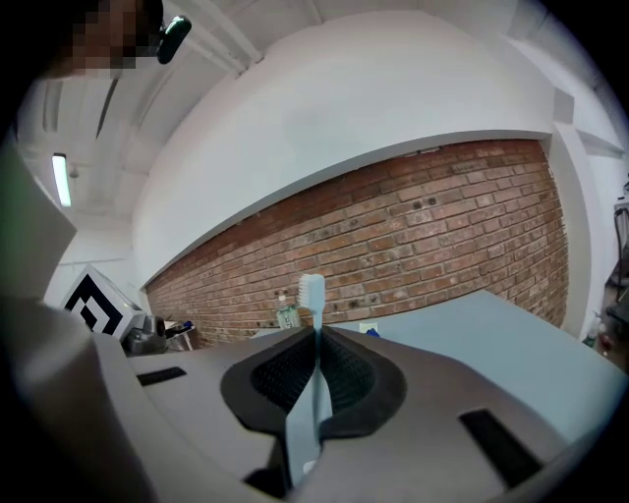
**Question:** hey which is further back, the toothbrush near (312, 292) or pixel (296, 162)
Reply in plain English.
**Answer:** Pixel (296, 162) is more distant.

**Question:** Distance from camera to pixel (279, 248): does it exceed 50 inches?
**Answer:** No.

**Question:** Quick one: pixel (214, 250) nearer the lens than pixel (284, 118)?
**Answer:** No.

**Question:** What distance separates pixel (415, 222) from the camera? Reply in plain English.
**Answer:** Close to 22.5 inches.

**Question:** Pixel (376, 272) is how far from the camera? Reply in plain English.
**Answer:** Estimated at 25.0 inches.

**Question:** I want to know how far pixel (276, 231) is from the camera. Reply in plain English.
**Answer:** Around 30.9 inches.

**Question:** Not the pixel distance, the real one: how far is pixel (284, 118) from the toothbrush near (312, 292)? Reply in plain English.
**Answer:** Best guess: 34.2 inches.

